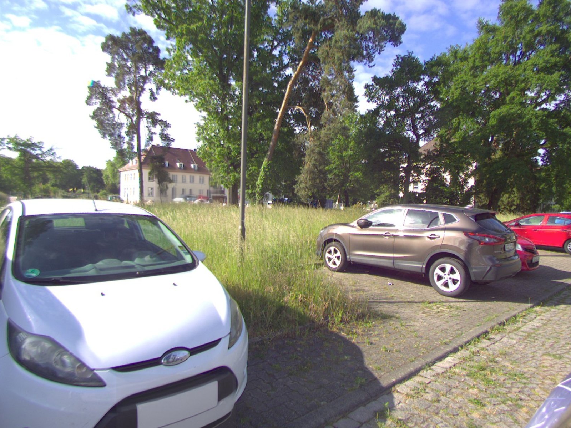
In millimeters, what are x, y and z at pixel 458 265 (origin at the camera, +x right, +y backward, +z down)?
(3043, -6258, 873)

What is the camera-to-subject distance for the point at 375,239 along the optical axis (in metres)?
7.39

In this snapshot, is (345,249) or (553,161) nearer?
(345,249)

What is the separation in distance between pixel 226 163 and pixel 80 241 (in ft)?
93.5

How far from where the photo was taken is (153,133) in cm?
4542

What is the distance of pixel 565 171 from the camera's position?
37253 mm

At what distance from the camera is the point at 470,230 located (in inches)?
242

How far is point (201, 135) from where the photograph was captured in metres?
33.8

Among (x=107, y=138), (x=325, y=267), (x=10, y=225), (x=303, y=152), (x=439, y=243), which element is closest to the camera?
(x=10, y=225)

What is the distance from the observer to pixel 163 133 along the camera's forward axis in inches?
1757

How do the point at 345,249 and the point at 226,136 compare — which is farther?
the point at 226,136

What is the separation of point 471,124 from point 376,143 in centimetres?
1544

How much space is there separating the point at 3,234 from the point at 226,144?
28700mm

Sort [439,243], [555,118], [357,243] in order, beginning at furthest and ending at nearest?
[555,118] > [357,243] > [439,243]

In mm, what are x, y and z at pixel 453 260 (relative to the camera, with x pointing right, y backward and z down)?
(2983, -6312, 803)

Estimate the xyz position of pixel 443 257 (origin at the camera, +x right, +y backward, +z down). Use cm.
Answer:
(286, -642, 75)

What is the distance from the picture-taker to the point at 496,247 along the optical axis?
233 inches

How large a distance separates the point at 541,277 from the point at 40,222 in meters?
9.69

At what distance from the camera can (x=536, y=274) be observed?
8.53m

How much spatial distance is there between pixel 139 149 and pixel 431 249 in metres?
42.4

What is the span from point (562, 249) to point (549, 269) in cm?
668

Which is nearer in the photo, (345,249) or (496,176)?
(345,249)

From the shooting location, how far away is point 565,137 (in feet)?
118
